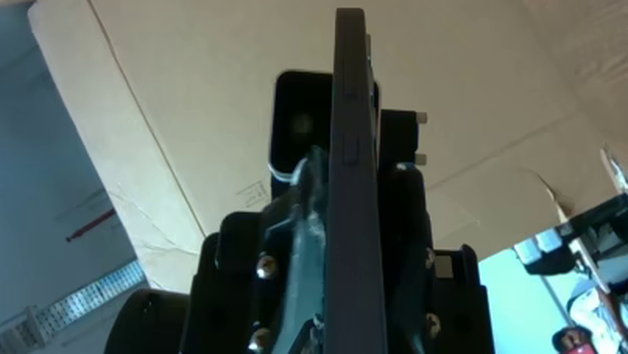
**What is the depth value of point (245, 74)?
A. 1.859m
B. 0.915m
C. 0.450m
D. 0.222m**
B

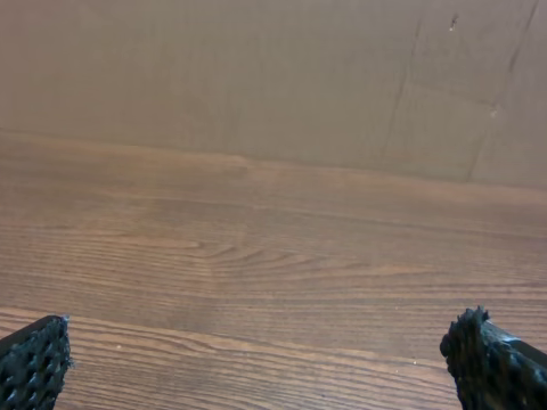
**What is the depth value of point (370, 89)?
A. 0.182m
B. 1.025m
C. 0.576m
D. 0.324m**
C

